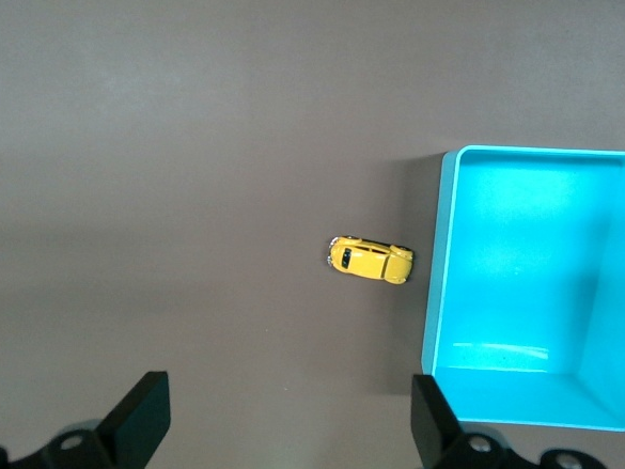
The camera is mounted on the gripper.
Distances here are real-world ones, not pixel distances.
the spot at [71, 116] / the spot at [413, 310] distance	51.3 centimeters
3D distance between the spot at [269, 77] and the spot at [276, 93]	2.0 centimeters
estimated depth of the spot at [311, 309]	57.0 centimeters
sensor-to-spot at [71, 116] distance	52.7 centimeters
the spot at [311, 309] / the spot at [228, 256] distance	13.4 centimeters
